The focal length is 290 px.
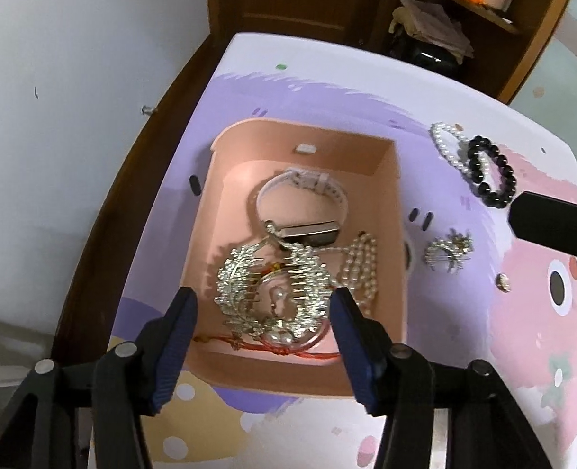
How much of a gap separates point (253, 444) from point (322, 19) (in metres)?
1.63

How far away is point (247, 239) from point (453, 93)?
361 millimetres

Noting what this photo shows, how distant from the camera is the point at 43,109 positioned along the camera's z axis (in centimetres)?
45.7

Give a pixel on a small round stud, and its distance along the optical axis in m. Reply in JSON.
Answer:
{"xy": [503, 282], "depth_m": 0.223}

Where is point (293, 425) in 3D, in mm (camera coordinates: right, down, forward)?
(6, 127, 165)

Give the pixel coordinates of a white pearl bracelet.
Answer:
[446, 148]

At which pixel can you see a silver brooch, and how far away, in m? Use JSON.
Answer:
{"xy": [449, 253], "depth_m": 0.229}

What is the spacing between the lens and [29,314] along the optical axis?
20.78 inches

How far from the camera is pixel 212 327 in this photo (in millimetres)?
181

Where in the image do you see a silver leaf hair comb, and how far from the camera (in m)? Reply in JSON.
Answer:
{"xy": [252, 284], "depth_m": 0.180}

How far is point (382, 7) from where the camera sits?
1035 mm

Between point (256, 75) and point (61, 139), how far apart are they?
2.011 ft

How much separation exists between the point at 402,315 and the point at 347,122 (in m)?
0.20

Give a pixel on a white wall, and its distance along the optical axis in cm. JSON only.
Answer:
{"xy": [24, 89], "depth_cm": 37.5}

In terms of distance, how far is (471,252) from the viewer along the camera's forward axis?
9.17 inches

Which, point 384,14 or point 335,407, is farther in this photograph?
point 384,14

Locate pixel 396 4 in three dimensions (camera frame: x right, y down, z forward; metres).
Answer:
(0.549, -1.070, 0.997)

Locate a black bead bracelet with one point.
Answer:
[494, 179]

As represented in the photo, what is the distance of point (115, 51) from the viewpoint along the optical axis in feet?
2.12

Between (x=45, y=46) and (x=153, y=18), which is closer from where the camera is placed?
(x=45, y=46)

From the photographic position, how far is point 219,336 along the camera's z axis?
17.9cm

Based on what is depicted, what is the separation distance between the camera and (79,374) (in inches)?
2.49
